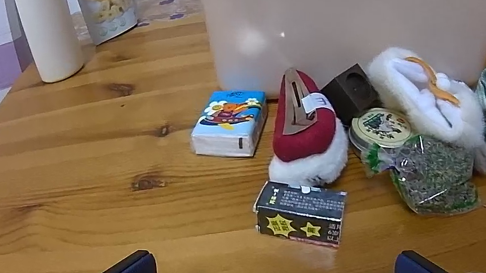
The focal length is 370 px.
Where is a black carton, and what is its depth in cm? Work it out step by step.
Position in the image: (301, 214)
Edge pixels: (254, 206), (342, 220)
Apparent span = √((342 − 254)² + (220 − 206)²) = 89 px
Actual span ≈ 5.2 cm
Distance = focal length × actual span ÷ apparent span = 370 × 5.2 ÷ 89 = 21.6 cm
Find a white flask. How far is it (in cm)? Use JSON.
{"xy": [46, 12], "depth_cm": 35.0}
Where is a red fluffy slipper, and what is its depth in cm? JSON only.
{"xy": [307, 138], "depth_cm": 22.7}
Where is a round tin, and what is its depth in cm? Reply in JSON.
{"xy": [380, 130], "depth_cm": 26.9}
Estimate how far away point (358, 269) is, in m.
0.207
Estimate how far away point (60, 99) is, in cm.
37.6
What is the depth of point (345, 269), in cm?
20.8
